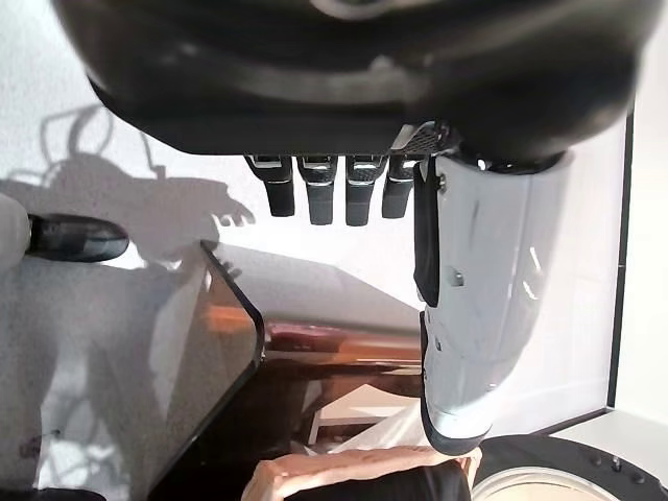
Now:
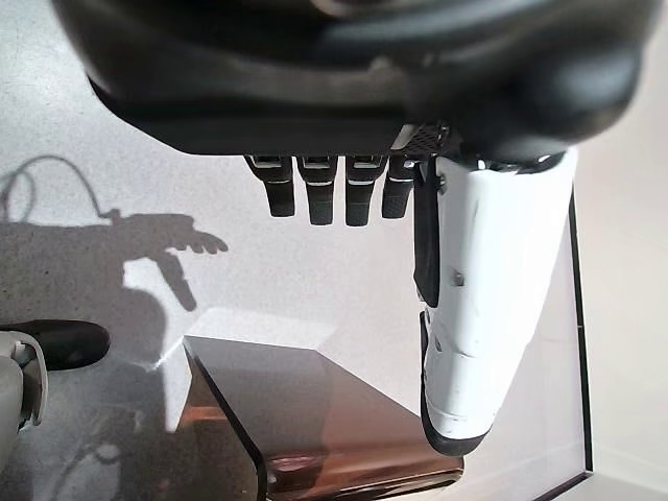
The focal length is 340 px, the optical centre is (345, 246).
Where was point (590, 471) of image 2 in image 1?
[611, 407]
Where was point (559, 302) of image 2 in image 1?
[605, 240]
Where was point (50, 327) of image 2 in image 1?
[72, 220]
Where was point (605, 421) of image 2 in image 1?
[635, 362]
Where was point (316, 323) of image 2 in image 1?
[337, 239]
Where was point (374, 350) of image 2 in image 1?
[395, 271]
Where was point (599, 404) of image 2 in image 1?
[631, 346]
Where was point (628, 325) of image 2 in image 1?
out of view
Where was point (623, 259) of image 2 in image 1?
out of view
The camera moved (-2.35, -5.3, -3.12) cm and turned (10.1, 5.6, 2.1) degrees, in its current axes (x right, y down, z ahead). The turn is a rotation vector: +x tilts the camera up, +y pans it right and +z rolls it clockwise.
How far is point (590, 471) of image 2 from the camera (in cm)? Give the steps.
In image 1: (611, 407)
Lens distortion: small
With the camera's turn undone = (611, 407) rotated by (-10.1, -5.6, -2.1) degrees = (591, 462)
Disparity in y = 462 - 471 = -9 px, too small to triangulate
Depth by eye ≈ 139.4 cm
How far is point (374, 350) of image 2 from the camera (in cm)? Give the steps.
In image 1: (395, 271)
Lens distortion: small
With the camera's turn undone = (395, 271) rotated by (-10.1, -5.6, -2.1) degrees = (364, 331)
Disparity in y = 331 - 350 = -19 px
Pixels from centre = 331 - 246 = 85 px
Depth = (focal length · move down - pixels from centre · move ahead) / disparity = (340 · (-5.3) - 85 · (-3.12)) / (-19) = (-1802 - (-265.2)) / (-19) = -1536.8 / (-19) = 80.9 cm
